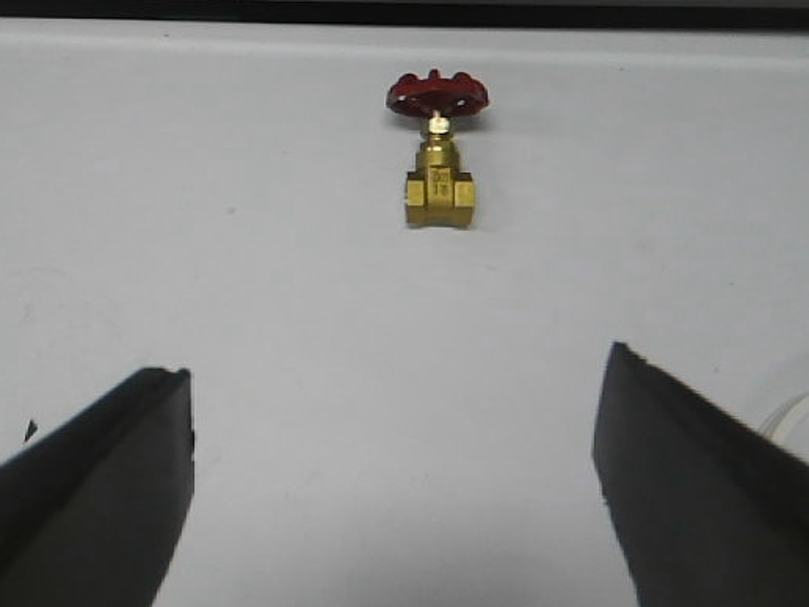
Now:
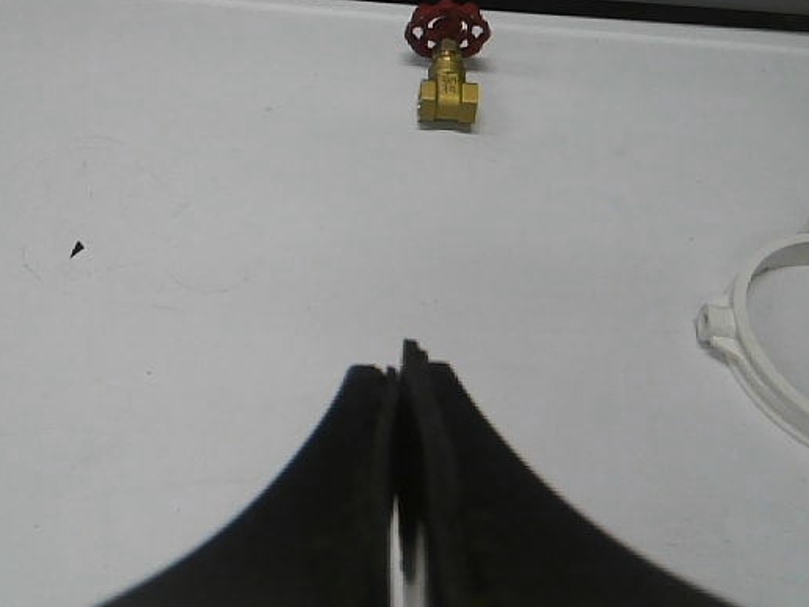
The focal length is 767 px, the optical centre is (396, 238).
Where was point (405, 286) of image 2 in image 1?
[391, 457]
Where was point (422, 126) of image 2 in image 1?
[411, 225]
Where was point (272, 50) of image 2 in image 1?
[231, 118]
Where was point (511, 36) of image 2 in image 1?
[518, 71]
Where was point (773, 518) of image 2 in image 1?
out of view
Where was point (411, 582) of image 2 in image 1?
out of view
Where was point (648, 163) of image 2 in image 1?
[670, 261]
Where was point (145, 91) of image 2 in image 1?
[87, 195]
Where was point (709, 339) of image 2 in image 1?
hidden
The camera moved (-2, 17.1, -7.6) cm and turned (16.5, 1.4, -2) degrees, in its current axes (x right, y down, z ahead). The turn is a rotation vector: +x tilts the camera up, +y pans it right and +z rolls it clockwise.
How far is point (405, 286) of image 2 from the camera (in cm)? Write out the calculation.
Same point in image 1: (391, 457)
Lens distortion: small
With the camera's turn undone = (391, 457) rotated by (-16.5, -1.4, 2) degrees = (357, 725)
Parallax in y = 725 - 286 = 439 px
Pixels from centre = 725 - 238 = 487 px
Depth = (focal length * move down - pixels from centre * move ahead) / parallax = (767 * 17.1 - 487 * (-7.6)) / 439 = (13115.7 - (-3701.2)) / 439 = 16816.9 / 439 = 38.3 cm
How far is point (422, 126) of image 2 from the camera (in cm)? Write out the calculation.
Same point in image 1: (411, 225)
Lens distortion: small
With the camera's turn undone = (411, 225) rotated by (-16.5, -1.4, 2) degrees = (389, 451)
Parallax in y = 451 - 126 = 325 px
Pixels from centre = 451 - 238 = 213 px
Depth = (focal length * move down - pixels from centre * move ahead) / parallax = (767 * 17.1 - 213 * (-7.6)) / 325 = (13115.7 - (-1618.8)) / 325 = 14734.5 / 325 = 45.3 cm
